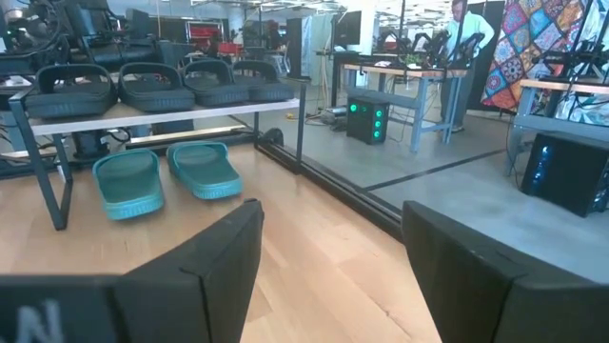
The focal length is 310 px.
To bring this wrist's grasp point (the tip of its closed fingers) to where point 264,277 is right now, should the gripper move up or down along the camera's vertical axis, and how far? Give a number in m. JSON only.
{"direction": "down", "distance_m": 0.103}

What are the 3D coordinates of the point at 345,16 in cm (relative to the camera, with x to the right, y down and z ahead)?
(53.5, -195.3, 392.4)

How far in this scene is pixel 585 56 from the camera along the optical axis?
2.357 metres

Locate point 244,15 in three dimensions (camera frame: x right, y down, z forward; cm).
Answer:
(-92.2, -238.2, 475.4)

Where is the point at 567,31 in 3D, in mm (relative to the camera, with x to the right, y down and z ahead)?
(3352, -1754, 3898)

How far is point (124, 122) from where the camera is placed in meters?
0.433

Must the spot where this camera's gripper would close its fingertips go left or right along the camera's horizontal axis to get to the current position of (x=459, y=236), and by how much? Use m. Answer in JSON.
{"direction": "right", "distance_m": 0.029}

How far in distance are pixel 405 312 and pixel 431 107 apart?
11.875 ft

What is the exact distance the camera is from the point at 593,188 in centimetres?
203.8

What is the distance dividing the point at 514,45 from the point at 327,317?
5.471 m

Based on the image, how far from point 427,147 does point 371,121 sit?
687 millimetres

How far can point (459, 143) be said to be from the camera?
356.9 centimetres

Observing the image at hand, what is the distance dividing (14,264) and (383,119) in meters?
3.373

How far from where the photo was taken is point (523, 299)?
0.056 meters

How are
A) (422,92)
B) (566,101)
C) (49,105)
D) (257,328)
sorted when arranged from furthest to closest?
1. (422,92)
2. (566,101)
3. (49,105)
4. (257,328)

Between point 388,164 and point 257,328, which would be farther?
point 388,164

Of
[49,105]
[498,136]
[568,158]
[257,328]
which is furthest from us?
[498,136]

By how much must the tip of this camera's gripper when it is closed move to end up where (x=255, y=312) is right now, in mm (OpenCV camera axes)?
(-59, 123, 200)

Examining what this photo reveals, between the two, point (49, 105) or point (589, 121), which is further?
point (589, 121)

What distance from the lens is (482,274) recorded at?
66mm

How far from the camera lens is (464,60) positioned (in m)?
3.356

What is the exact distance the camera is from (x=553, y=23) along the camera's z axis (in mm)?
4014

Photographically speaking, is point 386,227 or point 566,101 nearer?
point 386,227

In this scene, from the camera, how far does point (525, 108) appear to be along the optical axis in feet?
8.520

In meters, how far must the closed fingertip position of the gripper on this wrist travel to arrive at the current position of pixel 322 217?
0.366

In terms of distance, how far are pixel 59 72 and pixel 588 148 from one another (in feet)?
9.031

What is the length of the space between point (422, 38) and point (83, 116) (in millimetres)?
3667
